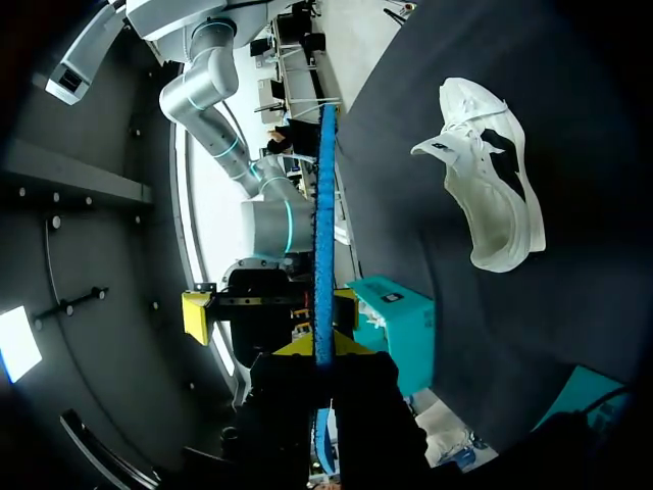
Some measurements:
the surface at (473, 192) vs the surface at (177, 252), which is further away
the surface at (177, 252)
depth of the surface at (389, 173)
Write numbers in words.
fifty-seven centimetres
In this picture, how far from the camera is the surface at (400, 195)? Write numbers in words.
fifty-four centimetres
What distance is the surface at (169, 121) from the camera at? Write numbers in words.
two hundred thirty-eight centimetres
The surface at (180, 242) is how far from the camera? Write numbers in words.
two hundred sixty-one centimetres
